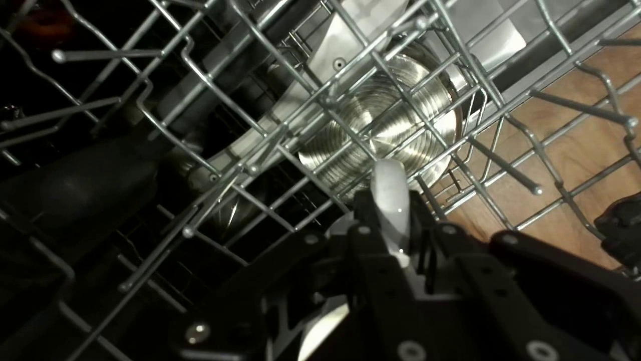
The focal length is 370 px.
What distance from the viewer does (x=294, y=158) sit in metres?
0.241

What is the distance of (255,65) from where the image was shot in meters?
0.220

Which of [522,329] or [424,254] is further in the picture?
[424,254]

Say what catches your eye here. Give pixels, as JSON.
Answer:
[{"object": "round brushed-metal disc", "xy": [367, 106]}]

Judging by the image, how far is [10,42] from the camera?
0.783 feet

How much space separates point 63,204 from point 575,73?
93.8 cm

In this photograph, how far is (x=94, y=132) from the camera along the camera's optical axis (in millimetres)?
254

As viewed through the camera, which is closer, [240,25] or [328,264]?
[328,264]

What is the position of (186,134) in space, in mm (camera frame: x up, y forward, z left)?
(30, 234, 87)

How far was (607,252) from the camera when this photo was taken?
23.3 centimetres

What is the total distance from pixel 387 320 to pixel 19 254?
182 mm

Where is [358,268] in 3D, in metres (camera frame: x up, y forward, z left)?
(-0.024, 0.100, -0.010)

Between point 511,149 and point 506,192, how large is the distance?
0.114m

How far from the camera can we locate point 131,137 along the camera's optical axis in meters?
0.234

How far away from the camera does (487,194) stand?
24.1cm

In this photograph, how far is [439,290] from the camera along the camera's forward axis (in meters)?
0.131

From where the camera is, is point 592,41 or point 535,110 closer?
point 592,41
